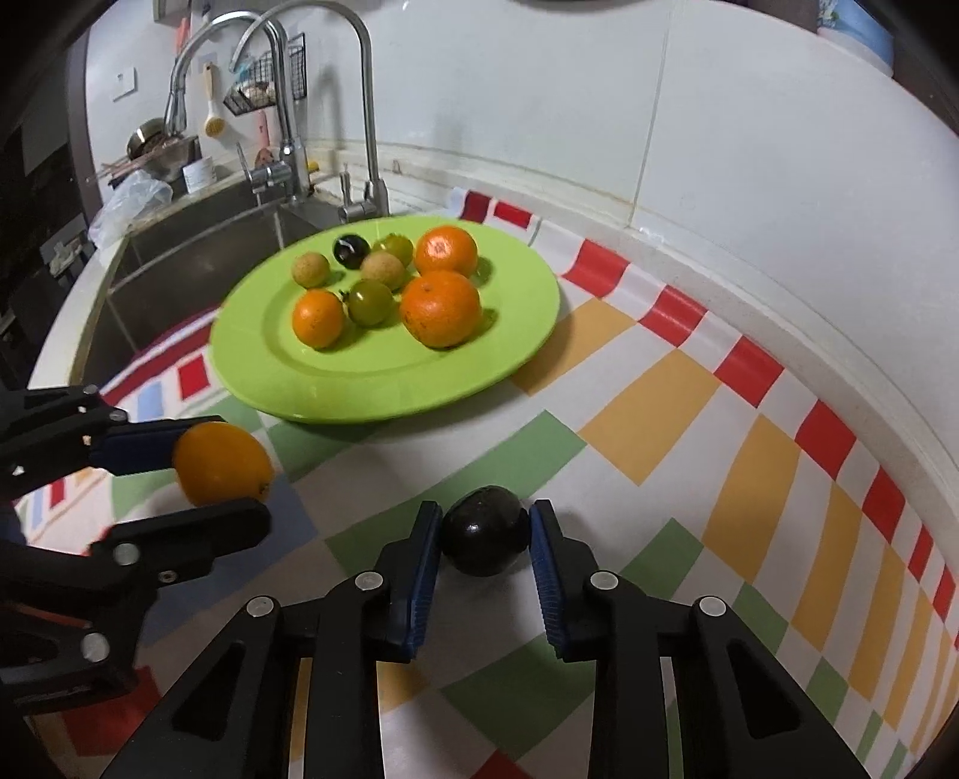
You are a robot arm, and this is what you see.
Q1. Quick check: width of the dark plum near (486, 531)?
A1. 3.0 centimetres

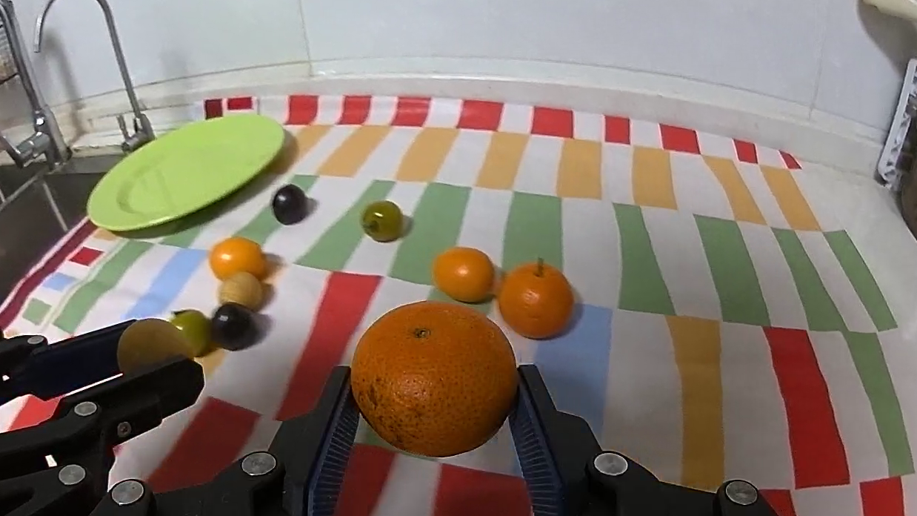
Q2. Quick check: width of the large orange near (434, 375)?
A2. 3.9 centimetres

